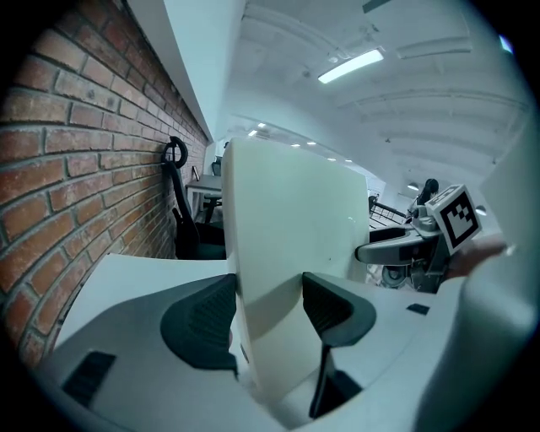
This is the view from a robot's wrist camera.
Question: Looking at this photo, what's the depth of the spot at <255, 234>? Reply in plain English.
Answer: From where the picture was taken, the spot at <255, 234> is about 91 millimetres away.

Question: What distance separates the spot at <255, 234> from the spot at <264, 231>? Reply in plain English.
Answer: Between the spot at <255, 234> and the spot at <264, 231>, the distance is 7 millimetres.

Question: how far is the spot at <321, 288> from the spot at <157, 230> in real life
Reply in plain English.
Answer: The estimated distance from the spot at <321, 288> to the spot at <157, 230> is 942 millimetres.

